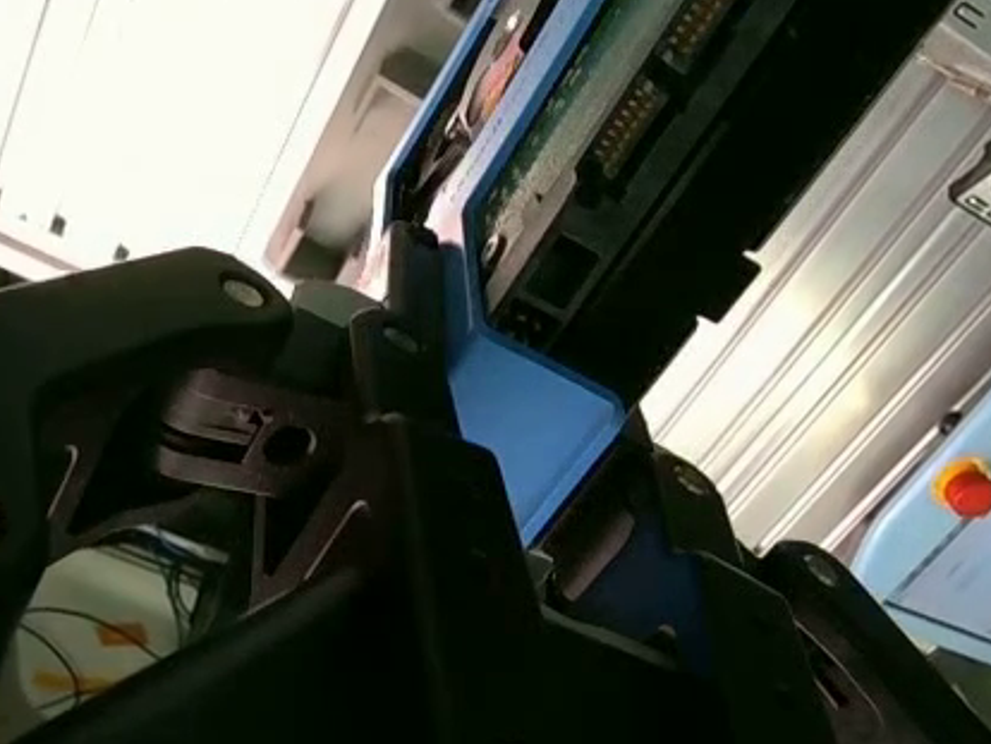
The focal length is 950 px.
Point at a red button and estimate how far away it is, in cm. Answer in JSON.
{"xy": [965, 482], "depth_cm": 58.1}
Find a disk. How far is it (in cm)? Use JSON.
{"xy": [609, 68], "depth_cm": 13.1}
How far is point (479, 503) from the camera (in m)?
0.092
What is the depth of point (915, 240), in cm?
55.8
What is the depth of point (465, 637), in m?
0.076
